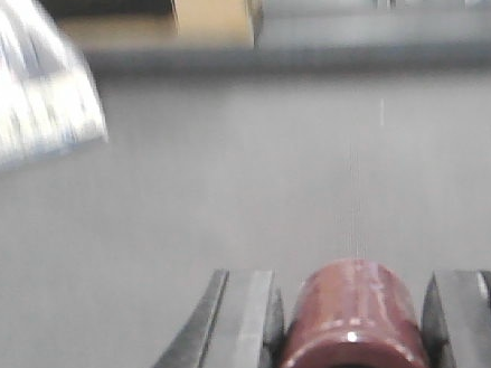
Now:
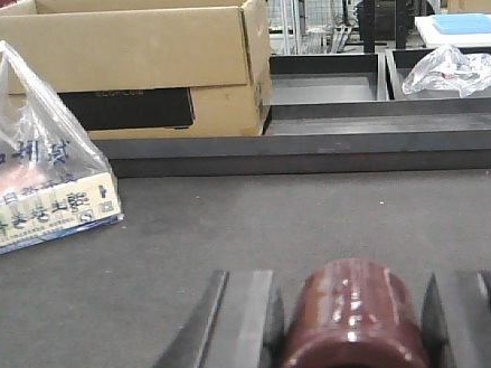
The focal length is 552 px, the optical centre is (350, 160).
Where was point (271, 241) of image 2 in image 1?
[265, 158]
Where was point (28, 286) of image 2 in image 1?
[10, 211]
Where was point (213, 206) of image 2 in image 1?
[202, 121]
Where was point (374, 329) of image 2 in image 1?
moved
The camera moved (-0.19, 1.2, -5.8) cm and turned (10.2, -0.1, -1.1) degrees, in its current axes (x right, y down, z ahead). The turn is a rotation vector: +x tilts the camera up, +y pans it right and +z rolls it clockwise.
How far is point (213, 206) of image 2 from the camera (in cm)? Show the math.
Same point in image 1: (202, 121)
Lens distortion: small
Corrected for the turn = (202, 121) rotated by (-10.2, 0.1, 1.1) degrees = (202, 217)
Shift in x = 202 - 213 = -11 px
Pixels from centre = 202 - 350 = -148 px
Depth = (focal length · move right - pixels from centre · move ahead) / shift = (552 · (-0.19) - (-148) · (-5.8)) / (-11) = (-104.88 - 858.4) / (-11) = -963.28 / (-11) = 87.6 cm
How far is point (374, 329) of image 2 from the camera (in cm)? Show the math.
Same point in image 1: it moved, so can't triangulate
Estimated depth ≈ 9.2 cm
